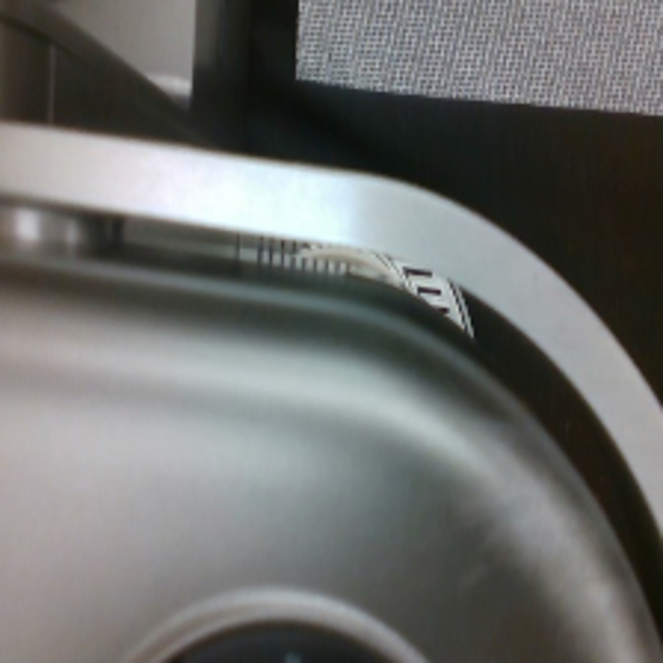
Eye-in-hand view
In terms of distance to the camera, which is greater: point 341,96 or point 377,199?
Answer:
point 341,96
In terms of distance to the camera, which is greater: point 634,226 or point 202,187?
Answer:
point 634,226
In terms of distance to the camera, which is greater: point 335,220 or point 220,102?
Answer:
point 220,102
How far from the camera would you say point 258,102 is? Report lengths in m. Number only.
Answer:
0.38
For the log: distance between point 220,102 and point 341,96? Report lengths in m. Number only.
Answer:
0.09
